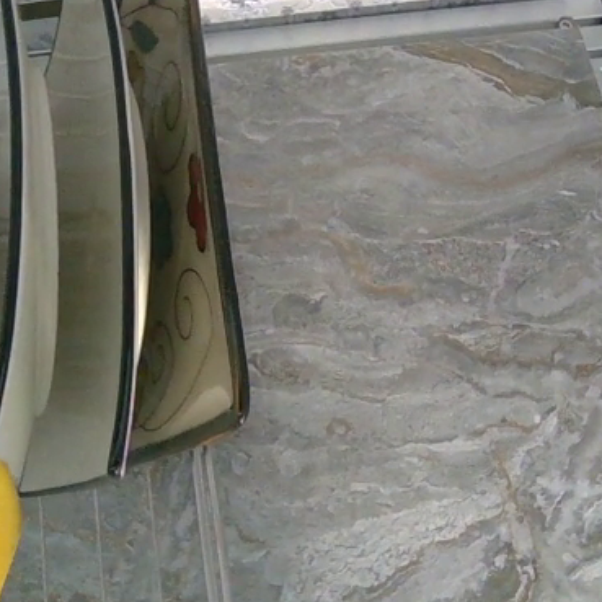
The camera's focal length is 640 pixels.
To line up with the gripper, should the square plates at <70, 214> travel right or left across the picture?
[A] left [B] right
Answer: B
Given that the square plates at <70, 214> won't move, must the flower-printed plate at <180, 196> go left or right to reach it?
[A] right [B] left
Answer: B
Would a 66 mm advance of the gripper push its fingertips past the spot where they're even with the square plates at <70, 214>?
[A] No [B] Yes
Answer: A
